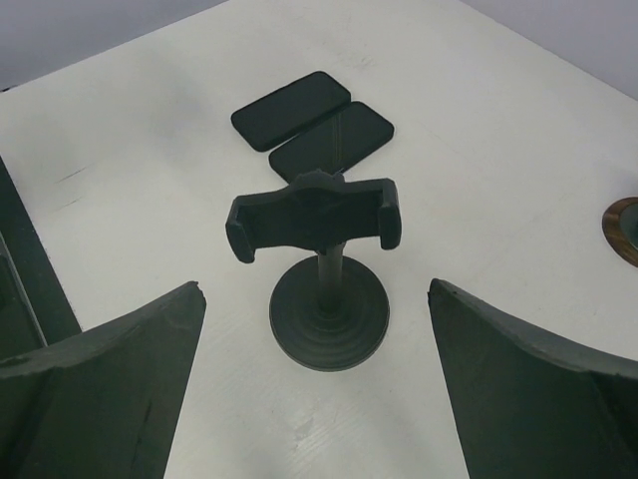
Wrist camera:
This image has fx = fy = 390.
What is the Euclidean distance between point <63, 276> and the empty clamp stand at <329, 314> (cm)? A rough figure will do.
approximately 28 cm

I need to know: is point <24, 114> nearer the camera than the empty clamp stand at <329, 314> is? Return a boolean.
false

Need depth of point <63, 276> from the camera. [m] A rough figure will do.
approximately 0.39 m

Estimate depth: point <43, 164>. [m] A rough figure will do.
approximately 0.47 m

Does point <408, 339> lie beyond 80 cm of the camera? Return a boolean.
false

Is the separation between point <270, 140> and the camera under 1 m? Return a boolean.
true

